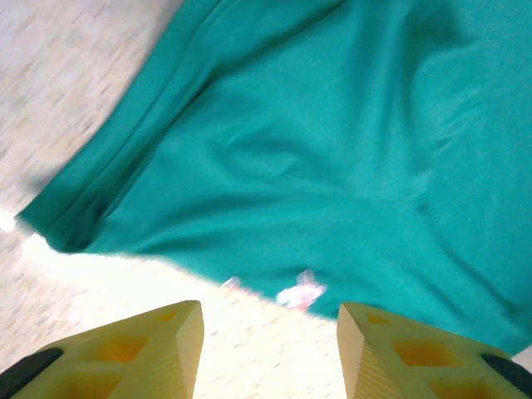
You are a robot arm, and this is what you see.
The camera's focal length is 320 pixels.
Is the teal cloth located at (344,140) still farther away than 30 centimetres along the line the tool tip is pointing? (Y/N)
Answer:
N
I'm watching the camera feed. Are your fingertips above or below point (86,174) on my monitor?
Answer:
below
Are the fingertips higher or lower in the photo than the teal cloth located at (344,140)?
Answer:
lower
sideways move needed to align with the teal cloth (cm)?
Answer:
4.6 centimetres right
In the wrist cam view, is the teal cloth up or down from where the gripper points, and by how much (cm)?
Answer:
1.2 centimetres up
